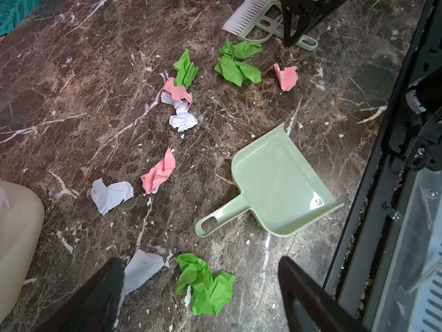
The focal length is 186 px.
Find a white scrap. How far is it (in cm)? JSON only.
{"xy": [142, 268], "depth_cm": 23.8}
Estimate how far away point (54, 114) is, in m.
0.330
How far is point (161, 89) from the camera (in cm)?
32.9
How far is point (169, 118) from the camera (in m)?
0.311
